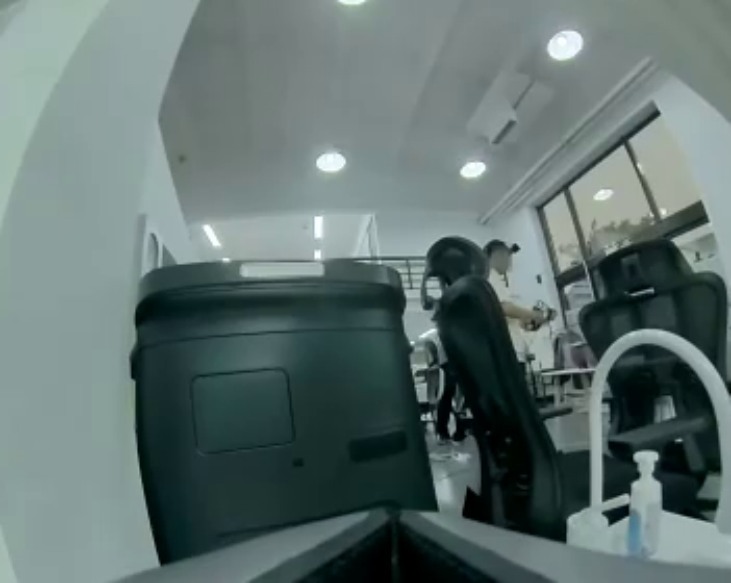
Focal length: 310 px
Depth check: which is nearer the camera, the spot at pixel x=467, y=205 or the black bin @ x=275, y=421? black bin @ x=275, y=421
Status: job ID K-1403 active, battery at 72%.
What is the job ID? The job ID is K-1403.
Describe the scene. This is an indoor room with white walls and lit ceiling lights, seen from a low angle. A large dark container stands at the left, with black high-backed chairs and a curved white fixture to the right. A person in a dark cap and light top stands in the background near the windows.
If you measured from the camera, would the spot at pixel x=375, y=217 or the spot at pixel x=184, y=475 be closer? spot at pixel x=184, y=475
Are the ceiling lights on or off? They are on.
What's the distance from my viewpoint to the spot at pixel x=530, y=175? Give it in feet. Leave out the unit. 19.6
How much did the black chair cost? The photo can't show that.
